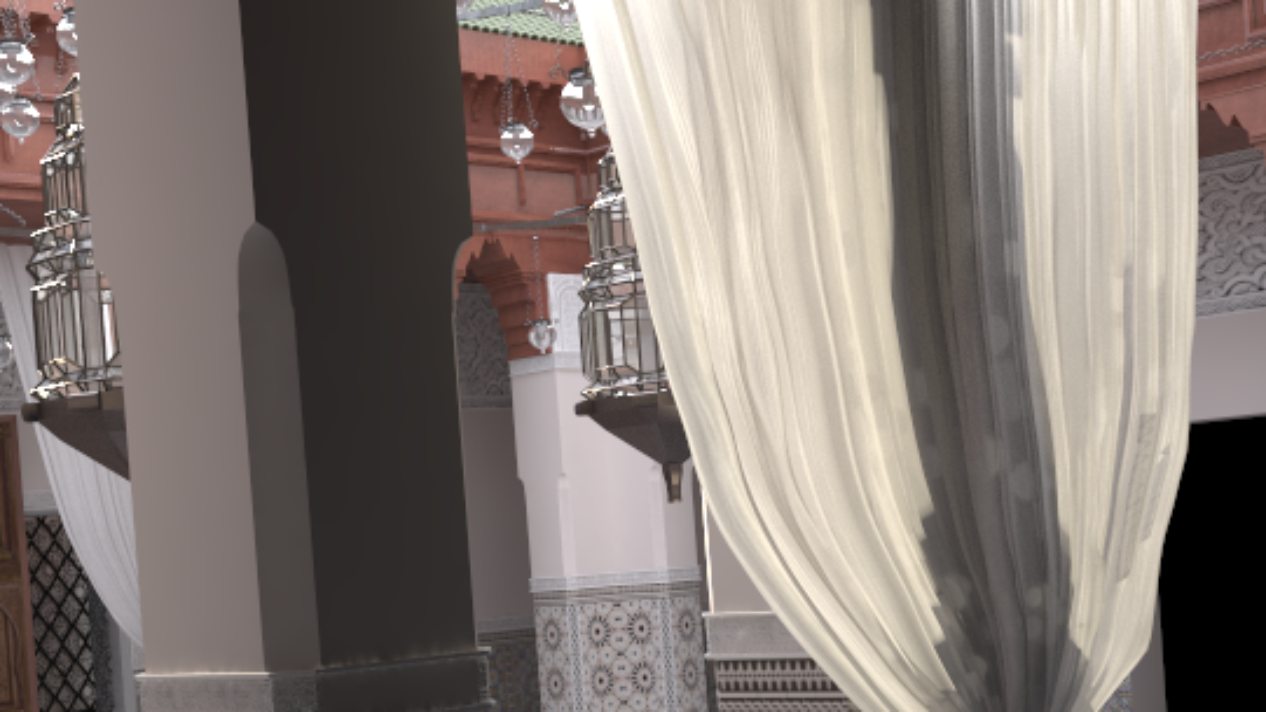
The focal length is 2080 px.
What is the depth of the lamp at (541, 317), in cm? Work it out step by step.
Endpoints: (540, 234), (539, 352)
True size ≈ 32.8 cm
Size in pixels = √((540 - 539)² + (352 - 234)²) = 118 px
Distance from the camera = focal length · true size / size in pixels = 2080 · 32.8 / 118 = 578.2 cm
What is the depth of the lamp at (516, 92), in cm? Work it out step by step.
Endpoints: (512, 35), (511, 162)
True size ≈ 29.9 cm
Size in pixels = √((512 - 511)² + (162 - 35)²) = 127 px
Distance from the camera = focal length · true size / size in pixels = 2080 · 29.9 / 127 = 489.7 cm
